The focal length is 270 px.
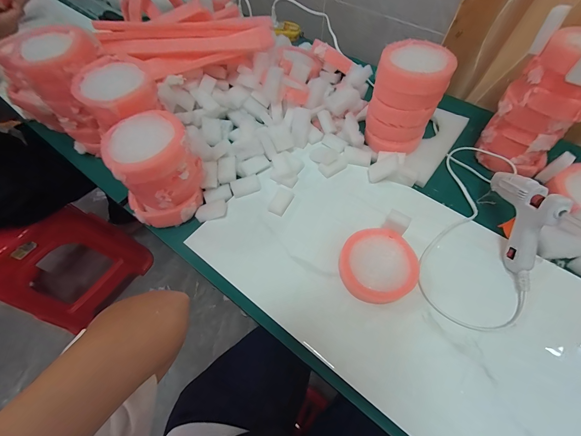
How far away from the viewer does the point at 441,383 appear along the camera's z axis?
1.036ft

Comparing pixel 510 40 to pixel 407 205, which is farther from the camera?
pixel 510 40

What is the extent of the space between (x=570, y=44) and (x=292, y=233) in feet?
1.367

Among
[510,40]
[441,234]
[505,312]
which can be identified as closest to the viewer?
[505,312]

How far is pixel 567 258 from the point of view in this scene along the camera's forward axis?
0.375m

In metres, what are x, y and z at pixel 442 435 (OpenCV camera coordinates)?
(0.168, 0.240, 0.297)

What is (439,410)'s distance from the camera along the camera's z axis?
0.307 m

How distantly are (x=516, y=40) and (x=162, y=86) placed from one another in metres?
0.615

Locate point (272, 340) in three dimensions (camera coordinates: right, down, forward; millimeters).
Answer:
(-35, 243, 532)

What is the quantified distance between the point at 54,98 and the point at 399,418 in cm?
64.8

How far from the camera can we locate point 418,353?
1.094 feet

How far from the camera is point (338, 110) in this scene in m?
0.501

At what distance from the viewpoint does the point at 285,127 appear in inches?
18.27

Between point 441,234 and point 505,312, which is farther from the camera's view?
point 441,234

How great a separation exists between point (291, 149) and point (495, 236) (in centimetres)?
34.2

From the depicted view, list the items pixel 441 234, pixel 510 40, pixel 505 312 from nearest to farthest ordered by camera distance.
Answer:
pixel 505 312
pixel 441 234
pixel 510 40

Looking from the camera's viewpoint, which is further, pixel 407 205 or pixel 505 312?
pixel 407 205

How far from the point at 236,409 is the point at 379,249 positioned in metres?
0.359

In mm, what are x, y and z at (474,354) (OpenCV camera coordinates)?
(219, 162, 319)

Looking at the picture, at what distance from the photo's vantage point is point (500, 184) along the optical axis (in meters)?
0.390

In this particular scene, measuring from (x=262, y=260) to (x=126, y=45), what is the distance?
44.6 cm

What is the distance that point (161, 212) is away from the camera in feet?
1.325

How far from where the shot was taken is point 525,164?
0.442 m
